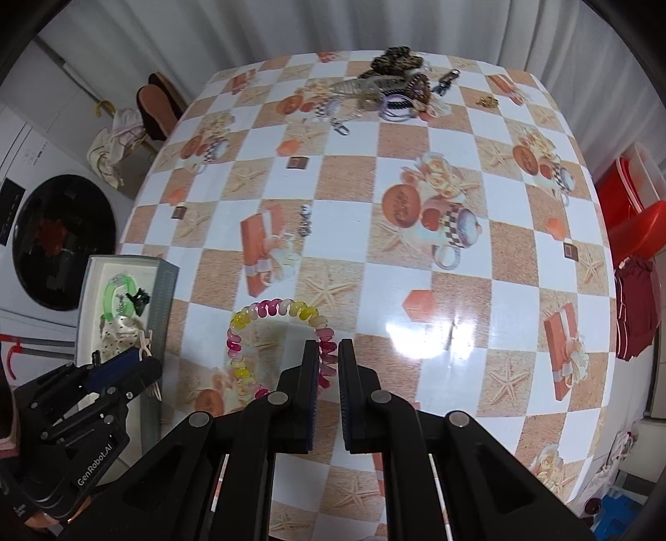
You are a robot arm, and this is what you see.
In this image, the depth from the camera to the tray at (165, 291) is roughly 26 cm.
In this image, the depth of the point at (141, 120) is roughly 58 cm.
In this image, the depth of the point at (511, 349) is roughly 19 cm.
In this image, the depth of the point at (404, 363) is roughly 21 cm.
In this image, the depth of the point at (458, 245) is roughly 23 cm.
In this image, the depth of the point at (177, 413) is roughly 24 cm.
